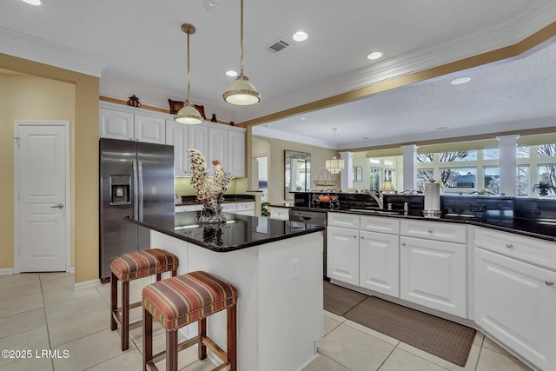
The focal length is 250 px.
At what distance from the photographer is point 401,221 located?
8.24ft

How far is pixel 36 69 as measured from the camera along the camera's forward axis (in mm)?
2760

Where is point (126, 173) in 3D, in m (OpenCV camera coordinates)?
(-2.02, -0.16, 3.38)

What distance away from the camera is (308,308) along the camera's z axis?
1753 mm

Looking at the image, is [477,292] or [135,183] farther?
[135,183]

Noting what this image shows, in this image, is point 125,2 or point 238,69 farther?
point 238,69

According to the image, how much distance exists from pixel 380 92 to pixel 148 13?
2689 mm

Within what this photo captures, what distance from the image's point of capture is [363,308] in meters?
2.54

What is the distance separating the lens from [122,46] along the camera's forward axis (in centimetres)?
282

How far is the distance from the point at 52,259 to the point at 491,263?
16.8 feet

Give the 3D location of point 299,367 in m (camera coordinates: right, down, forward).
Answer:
(0.14, 1.22, 1.69)

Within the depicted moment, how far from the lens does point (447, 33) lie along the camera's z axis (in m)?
2.51

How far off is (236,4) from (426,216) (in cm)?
259

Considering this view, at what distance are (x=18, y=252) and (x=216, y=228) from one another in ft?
12.0

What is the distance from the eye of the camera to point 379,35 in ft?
8.45

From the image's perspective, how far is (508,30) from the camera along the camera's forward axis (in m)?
2.34

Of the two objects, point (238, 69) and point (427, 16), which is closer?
point (427, 16)

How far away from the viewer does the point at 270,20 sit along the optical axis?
7.74 ft

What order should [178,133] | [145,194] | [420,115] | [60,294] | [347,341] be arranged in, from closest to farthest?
[347,341]
[60,294]
[145,194]
[178,133]
[420,115]

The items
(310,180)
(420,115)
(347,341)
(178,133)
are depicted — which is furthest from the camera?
(310,180)

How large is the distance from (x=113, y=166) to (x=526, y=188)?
37.7 feet

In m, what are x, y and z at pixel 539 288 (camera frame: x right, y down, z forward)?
(1.67, 0.65, 1.61)

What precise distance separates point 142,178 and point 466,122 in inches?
280
